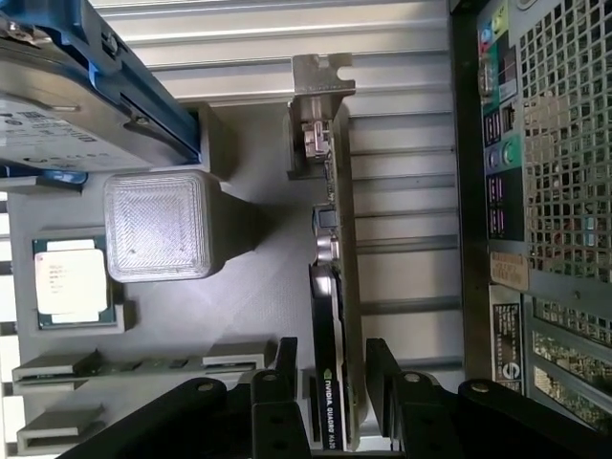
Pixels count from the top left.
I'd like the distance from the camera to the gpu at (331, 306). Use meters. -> 0.163 m
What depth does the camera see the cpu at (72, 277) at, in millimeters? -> 221 mm
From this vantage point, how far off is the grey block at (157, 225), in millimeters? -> 97 mm
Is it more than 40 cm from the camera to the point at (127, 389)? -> no
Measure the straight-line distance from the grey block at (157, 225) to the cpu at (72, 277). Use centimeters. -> 16.2 cm
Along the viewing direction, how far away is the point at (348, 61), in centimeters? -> 11.5 cm
